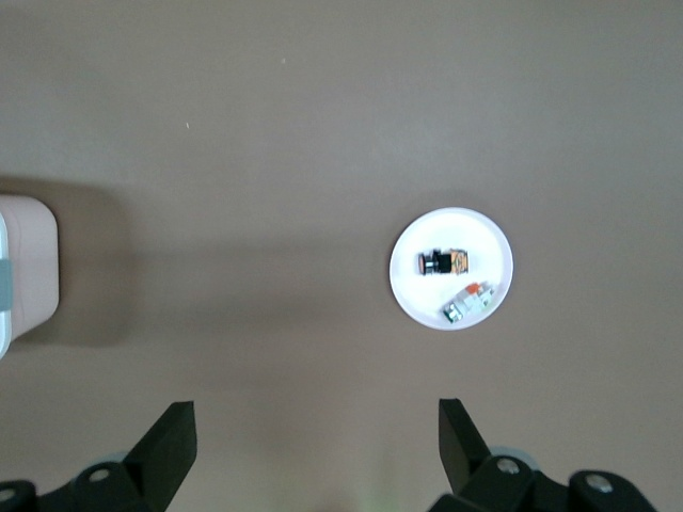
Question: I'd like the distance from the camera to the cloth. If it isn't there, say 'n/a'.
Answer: n/a

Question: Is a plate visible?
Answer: Yes.

